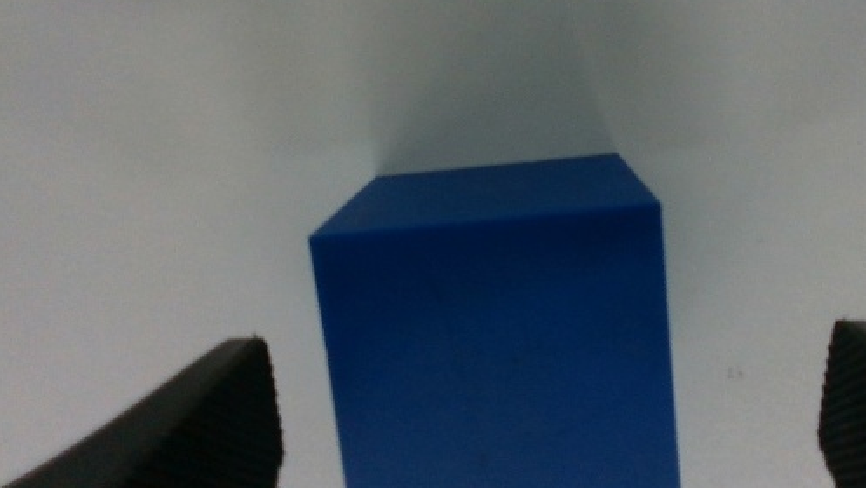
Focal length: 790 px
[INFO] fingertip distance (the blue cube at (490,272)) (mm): 25
